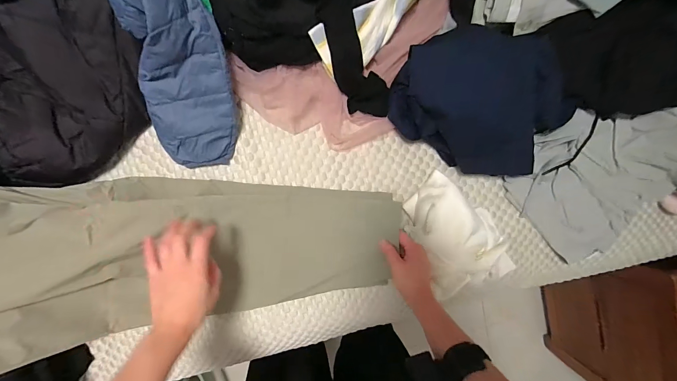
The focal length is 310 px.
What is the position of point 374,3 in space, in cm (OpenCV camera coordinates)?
(5.6, -29.4, 49.7)

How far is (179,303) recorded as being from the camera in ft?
1.304

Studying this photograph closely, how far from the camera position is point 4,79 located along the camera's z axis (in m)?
0.460

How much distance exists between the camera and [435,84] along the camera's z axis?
52.6 centimetres

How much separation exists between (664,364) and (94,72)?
1.452 m

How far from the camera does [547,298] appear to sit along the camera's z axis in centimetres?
123.8

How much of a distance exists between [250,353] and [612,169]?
0.780 m

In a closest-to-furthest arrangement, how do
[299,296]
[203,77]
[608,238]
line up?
[203,77], [299,296], [608,238]

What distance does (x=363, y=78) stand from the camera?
0.527 meters

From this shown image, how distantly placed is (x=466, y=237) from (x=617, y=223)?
0.357m

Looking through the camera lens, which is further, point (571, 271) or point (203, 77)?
point (571, 271)

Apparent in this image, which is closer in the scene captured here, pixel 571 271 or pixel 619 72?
pixel 619 72

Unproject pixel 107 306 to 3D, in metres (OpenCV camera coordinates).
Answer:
(-0.379, 0.191, 0.512)

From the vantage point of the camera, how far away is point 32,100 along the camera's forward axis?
46.2 cm

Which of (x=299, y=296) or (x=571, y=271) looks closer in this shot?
(x=299, y=296)

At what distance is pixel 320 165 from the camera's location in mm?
568

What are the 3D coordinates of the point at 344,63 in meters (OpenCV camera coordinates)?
(0.010, -0.208, 0.515)

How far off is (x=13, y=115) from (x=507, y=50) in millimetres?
765

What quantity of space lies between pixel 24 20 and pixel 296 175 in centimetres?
43.4

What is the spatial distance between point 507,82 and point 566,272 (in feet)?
1.432

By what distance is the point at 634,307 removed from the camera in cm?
88.5

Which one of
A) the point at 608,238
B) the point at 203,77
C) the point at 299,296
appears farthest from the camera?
the point at 608,238

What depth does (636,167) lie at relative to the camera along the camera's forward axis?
0.595 meters
